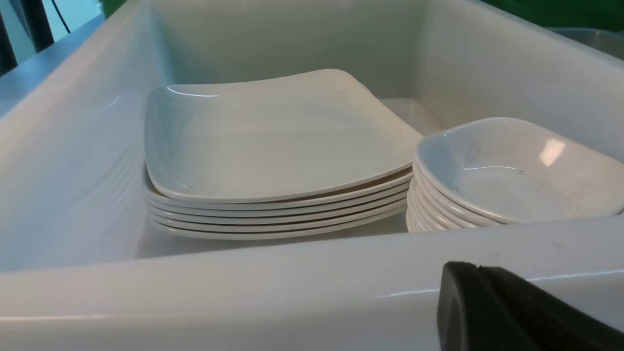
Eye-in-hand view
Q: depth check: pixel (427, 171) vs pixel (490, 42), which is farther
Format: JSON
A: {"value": "pixel (490, 42)"}
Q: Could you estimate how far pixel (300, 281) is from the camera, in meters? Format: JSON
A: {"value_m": 0.128}
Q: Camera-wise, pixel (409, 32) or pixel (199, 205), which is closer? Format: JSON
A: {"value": "pixel (199, 205)"}
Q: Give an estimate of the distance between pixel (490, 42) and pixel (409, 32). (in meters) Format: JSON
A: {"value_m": 0.150}
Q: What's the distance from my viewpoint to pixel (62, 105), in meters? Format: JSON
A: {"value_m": 0.268}
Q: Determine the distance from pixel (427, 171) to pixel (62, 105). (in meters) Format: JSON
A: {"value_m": 0.227}
